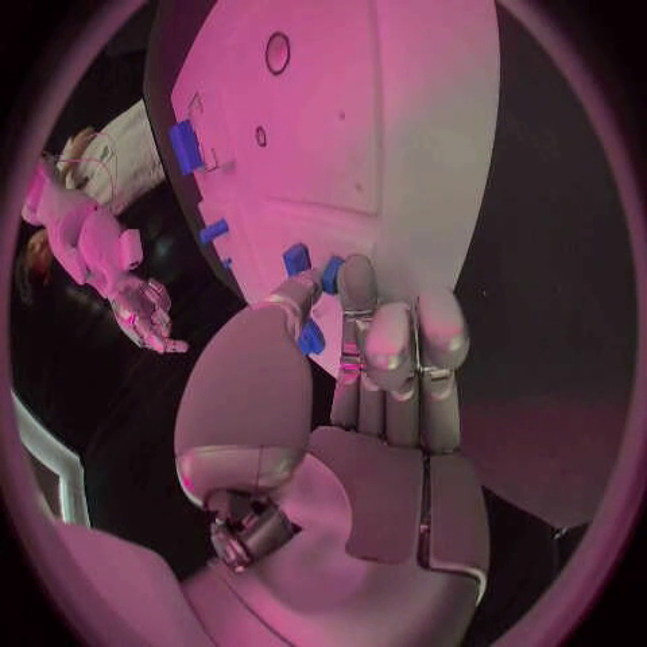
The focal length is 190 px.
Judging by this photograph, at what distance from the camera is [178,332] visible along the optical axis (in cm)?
90.4

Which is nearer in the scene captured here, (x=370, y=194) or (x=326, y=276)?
(x=370, y=194)

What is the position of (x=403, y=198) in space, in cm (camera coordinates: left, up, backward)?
(-3.9, 5.1, -7.9)

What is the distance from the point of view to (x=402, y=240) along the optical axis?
93 millimetres

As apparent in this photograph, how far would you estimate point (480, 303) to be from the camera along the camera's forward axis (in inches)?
3.23

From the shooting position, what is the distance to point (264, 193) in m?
0.137

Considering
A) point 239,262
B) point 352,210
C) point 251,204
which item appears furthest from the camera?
point 239,262

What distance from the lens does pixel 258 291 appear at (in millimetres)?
306

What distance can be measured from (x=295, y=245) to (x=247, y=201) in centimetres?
9.1

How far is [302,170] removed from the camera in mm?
99

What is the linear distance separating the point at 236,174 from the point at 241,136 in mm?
45

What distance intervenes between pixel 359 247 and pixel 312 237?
0.139 feet

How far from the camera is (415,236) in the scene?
8.6 cm

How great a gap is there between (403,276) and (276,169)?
0.351 feet

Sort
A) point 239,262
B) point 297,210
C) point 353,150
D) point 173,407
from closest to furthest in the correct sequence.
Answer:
point 353,150 → point 297,210 → point 239,262 → point 173,407

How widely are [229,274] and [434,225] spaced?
44.2cm

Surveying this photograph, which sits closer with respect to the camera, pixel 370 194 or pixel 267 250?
pixel 370 194

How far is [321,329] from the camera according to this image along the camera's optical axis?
227 mm

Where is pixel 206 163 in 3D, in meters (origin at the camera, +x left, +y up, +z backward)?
(0.132, 0.143, -0.145)

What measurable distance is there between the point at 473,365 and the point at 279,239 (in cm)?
19.0

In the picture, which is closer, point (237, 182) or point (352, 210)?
point (352, 210)

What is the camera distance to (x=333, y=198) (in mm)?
99

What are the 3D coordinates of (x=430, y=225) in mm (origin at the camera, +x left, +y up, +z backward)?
(-52, 39, -77)
